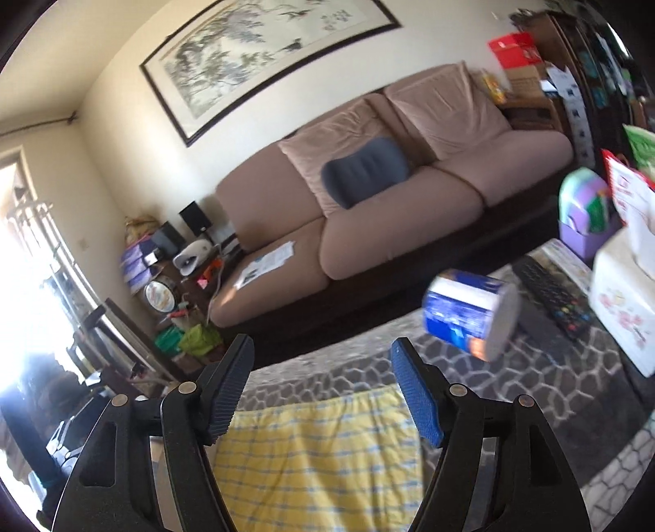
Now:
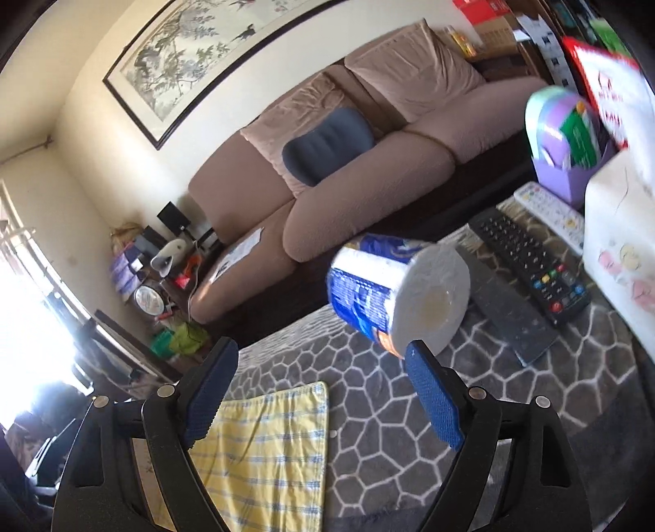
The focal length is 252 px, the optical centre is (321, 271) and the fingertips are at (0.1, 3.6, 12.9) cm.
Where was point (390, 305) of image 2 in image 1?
[488, 321]
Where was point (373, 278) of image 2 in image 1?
[471, 301]
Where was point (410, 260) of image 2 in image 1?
[498, 292]
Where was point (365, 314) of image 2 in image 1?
[465, 327]
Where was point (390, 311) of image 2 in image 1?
[487, 325]
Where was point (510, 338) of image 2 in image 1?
[544, 346]
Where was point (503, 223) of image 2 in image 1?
[536, 269]
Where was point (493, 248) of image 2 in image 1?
[529, 286]
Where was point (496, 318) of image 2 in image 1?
[534, 333]
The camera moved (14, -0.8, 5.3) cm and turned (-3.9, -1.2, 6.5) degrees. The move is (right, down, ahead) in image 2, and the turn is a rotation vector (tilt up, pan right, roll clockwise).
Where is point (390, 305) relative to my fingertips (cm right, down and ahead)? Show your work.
Match in image 1: (488, 321)
Lens distortion: too large to triangulate
Estimated depth ≈ 17.2 cm
Right of the camera ≈ 4.9 cm
Down from the camera ≈ 2.4 cm
Offset = (right, down, depth) - fingertips = (4.9, 2.4, 17.2) - (0.1, 3.6, 12.9) = (4.8, -1.2, 4.3) cm
If I closed now, would that point be between the fingertips? no
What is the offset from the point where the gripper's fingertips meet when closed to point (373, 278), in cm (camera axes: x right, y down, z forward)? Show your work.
Match in image 1: (471, 301)
Lens distortion: too large to triangulate
Estimated depth ≈ 20.0 cm
Right of the camera = (x - centre x) * depth / focal length = (373 - 321) * 20.0 / 252 = 4.1 cm
Down from the camera = (y - centre y) * depth / focal length = (278 - 271) * 20.0 / 252 = 0.6 cm
Offset = (right, down, depth) - fingertips = (4.1, 0.6, 20.0) - (0.1, 3.6, 12.9) = (4.0, -3.0, 7.1) cm
If I closed now, would that point be between the fingertips? no
